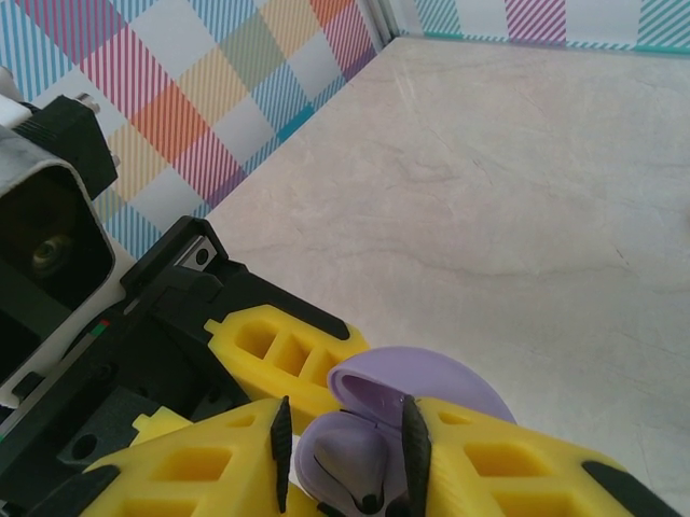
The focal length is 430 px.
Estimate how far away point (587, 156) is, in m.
0.43
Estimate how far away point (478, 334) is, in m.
0.37
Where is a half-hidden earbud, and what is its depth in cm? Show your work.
Location: (353, 455)
Endpoints: (327, 471), (385, 471)
Size in the image = 385 − 327 = 58 px
Real size ≈ 1.3 cm
Depth = focal length × real size ÷ size in the image = 430 × 1.3 ÷ 58 = 9.6 cm
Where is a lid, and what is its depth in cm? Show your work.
Location: (370, 382)
Endpoints: (331, 390), (486, 382)
Size in the image = √((486 − 331)² + (390 − 382)²) = 155 px
Real size ≈ 3.6 cm
Depth = focal length × real size ÷ size in the image = 430 × 3.6 ÷ 155 = 10.0 cm
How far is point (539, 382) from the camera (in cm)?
32.8
